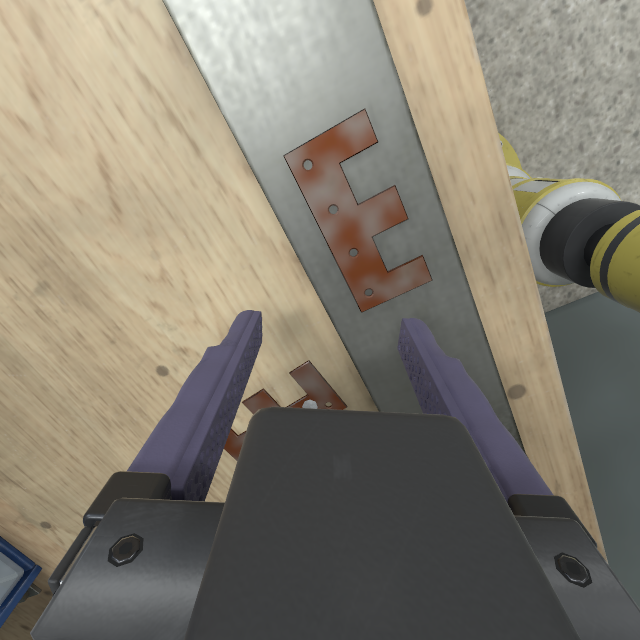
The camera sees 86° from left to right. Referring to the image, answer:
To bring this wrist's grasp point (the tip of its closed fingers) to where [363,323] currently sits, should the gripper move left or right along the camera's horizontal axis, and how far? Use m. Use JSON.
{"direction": "right", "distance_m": 0.023}

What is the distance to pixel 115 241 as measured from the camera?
7.98 inches

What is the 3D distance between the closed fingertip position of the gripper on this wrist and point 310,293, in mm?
52

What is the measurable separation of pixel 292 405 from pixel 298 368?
0.103 ft

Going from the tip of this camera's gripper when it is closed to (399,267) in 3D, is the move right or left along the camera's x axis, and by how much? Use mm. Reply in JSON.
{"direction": "right", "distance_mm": 42}

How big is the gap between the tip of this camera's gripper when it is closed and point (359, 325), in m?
0.06

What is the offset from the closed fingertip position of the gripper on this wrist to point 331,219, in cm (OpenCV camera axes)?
(0.1, -6.1, 2.4)

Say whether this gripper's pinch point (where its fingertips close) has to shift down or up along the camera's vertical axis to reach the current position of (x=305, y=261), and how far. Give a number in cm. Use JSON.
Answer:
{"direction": "up", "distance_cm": 4.0}

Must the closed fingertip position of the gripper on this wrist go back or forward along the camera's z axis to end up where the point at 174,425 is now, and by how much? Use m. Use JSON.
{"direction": "back", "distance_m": 0.079}

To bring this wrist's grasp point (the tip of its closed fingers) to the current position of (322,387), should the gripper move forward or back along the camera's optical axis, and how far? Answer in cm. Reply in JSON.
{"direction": "forward", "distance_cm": 7.2}

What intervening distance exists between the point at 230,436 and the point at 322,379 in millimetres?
86

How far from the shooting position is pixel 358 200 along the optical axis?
0.19 metres

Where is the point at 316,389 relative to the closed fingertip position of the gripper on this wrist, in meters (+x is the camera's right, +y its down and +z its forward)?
(-0.008, 0.044, 0.072)

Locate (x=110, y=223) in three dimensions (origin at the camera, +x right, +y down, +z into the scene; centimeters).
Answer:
(-12.1, -5.6, 19.9)

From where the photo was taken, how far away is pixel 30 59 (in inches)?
6.59

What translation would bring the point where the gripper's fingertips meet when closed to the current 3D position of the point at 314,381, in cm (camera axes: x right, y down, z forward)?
(-0.9, 3.8, 7.0)

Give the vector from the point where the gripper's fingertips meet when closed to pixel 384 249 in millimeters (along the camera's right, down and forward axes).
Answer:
(32, -46, 32)

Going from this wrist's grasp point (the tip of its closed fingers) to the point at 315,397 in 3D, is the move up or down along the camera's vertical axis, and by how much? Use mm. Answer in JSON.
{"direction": "down", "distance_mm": 50}

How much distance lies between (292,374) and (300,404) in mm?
26

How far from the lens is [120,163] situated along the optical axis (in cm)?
18.6
